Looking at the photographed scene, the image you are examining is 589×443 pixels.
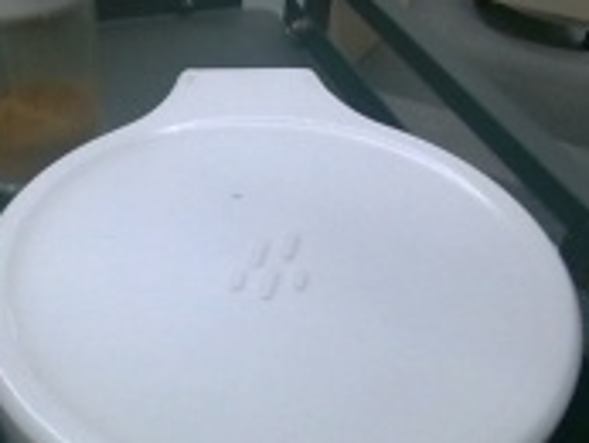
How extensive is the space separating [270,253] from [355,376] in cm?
1.7

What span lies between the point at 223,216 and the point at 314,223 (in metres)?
0.01

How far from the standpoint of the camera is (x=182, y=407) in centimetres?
6.2

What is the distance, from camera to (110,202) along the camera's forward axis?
8.2 centimetres

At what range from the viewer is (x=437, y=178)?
0.09 meters

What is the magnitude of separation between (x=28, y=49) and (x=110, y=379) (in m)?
0.22

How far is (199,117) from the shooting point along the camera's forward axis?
96 millimetres

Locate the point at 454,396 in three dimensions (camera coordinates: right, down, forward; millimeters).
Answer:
(14, 15, 67)

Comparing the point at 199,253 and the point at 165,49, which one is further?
the point at 165,49

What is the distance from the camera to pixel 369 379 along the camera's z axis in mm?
67

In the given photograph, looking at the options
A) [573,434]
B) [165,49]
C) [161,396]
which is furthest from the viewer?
[165,49]

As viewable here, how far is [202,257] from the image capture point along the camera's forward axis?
0.08 m

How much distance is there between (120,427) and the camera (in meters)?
0.06

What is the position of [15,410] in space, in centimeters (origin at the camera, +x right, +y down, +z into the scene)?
(-2.4, 1.6, 6.0)

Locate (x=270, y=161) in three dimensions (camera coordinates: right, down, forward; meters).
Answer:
(-0.003, -0.007, 0.090)

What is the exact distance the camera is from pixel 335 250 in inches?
3.12

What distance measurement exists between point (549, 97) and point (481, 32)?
1.206ft

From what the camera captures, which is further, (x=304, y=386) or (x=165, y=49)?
(x=165, y=49)

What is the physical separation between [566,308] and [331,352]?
0.081ft

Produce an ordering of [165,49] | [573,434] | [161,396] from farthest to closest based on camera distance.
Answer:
1. [165,49]
2. [573,434]
3. [161,396]

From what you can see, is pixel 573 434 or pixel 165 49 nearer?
pixel 573 434

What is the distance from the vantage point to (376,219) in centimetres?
8.4
